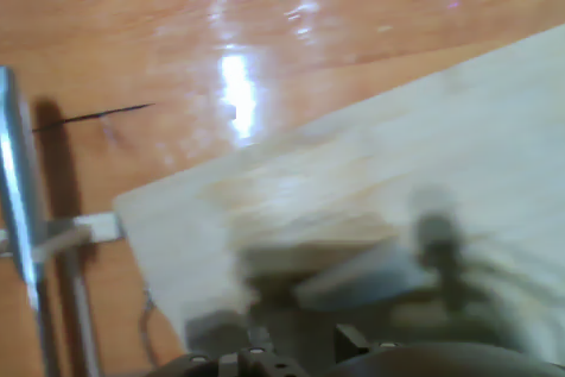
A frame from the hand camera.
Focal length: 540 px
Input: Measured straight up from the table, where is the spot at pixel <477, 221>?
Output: Relative to the table, the height of the spot at pixel <477, 221> is 20 millimetres.
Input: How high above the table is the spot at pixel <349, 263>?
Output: Measured up from the table, the spot at pixel <349, 263> is at 19 millimetres.
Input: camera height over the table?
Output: The lens's height over the table is 362 millimetres.
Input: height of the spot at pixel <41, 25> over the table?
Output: Measured up from the table, the spot at pixel <41, 25> is at 0 millimetres.
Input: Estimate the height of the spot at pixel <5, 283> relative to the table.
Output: Relative to the table, the height of the spot at pixel <5, 283> is 0 millimetres.
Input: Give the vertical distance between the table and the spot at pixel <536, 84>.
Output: Measured up from the table, the spot at pixel <536, 84> is at 17 millimetres.
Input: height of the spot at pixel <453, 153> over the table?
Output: Relative to the table, the height of the spot at pixel <453, 153> is 18 millimetres.
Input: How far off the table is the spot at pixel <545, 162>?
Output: Measured up from the table, the spot at pixel <545, 162> is at 19 millimetres.
